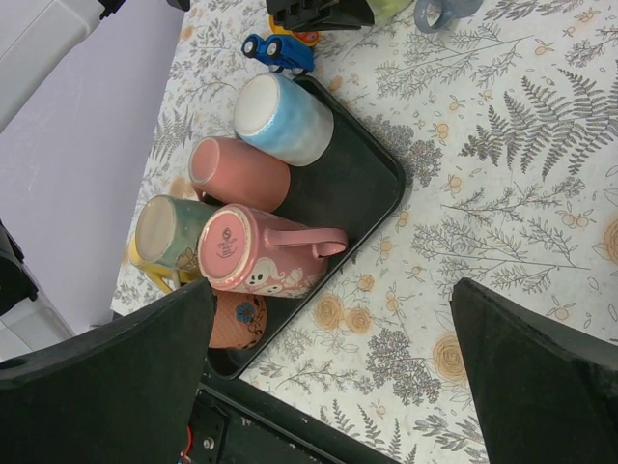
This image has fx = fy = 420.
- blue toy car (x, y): (278,50)
